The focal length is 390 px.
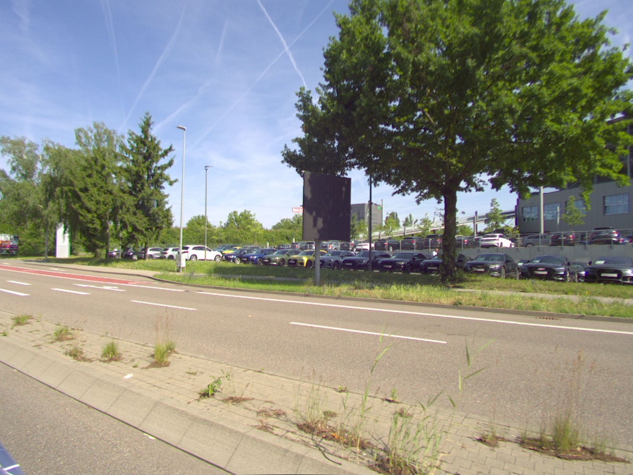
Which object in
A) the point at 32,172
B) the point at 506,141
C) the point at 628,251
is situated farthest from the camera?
the point at 32,172

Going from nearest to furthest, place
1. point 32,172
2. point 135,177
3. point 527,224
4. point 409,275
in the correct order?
point 409,275, point 135,177, point 32,172, point 527,224

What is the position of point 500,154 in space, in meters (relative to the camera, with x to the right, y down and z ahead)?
(7.81, -3.43, 17.32)

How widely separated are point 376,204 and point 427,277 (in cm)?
568

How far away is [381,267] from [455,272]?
19.5 feet

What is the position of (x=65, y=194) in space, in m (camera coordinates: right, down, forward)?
(-27.05, -4.49, 40.87)

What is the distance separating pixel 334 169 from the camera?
18.6 m

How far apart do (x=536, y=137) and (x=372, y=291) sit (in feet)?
24.9

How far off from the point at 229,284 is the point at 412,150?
9923mm

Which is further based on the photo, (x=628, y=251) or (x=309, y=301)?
(x=628, y=251)

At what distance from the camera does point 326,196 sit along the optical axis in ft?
53.6

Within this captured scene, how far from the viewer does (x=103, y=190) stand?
38956mm

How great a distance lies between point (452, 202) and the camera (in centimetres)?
1860

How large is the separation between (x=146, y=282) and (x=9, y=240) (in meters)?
61.7

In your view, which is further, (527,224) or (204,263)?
(527,224)

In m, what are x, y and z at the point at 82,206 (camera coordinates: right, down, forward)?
(-23.15, -2.97, 37.76)

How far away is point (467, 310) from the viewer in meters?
11.4

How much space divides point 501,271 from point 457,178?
18.2ft

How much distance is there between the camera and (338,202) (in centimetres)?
1683

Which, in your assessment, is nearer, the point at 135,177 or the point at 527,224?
the point at 135,177

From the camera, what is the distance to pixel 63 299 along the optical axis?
1194 cm

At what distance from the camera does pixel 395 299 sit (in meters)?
13.0

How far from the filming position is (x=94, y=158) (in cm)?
3876
